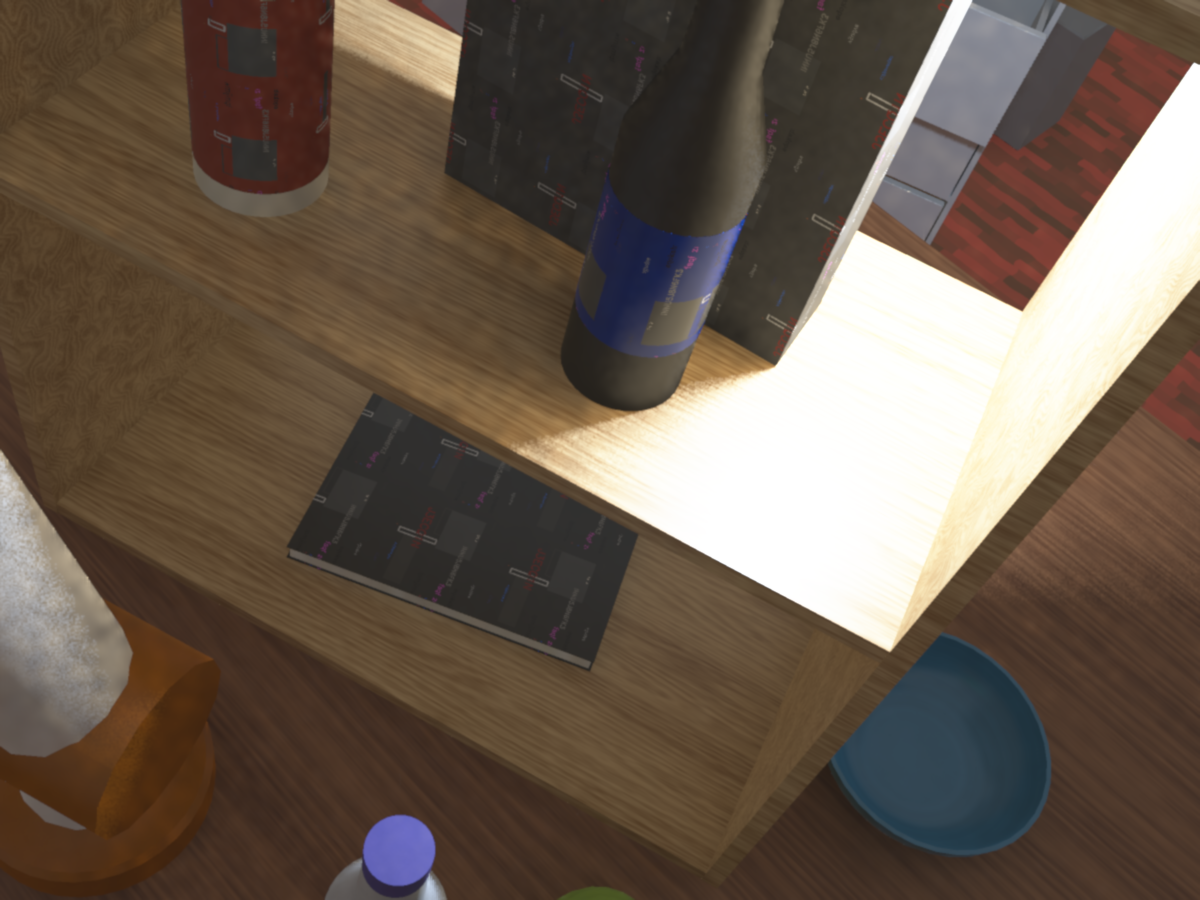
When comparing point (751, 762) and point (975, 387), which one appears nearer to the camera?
point (975, 387)

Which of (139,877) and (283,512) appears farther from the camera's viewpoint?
(283,512)

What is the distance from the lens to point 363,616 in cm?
83.9

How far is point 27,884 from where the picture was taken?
2.314ft

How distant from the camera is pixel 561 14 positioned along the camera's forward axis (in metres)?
0.558

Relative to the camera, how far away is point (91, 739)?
0.602m

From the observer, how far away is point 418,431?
0.918 metres

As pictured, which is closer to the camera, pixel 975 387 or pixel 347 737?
pixel 975 387

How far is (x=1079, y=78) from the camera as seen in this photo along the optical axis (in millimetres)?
2694

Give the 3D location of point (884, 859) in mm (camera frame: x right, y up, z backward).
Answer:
(185, -267, -823)

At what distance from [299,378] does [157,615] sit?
0.691 feet

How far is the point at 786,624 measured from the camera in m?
0.901

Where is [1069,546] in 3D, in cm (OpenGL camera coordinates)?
(37.5, -7.7, -101.0)

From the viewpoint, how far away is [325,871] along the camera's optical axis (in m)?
0.749

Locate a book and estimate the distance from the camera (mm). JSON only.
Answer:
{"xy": [464, 537], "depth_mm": 873}

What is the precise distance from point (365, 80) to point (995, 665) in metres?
0.565

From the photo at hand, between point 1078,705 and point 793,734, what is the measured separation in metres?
0.318

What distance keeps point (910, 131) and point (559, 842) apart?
3.986ft
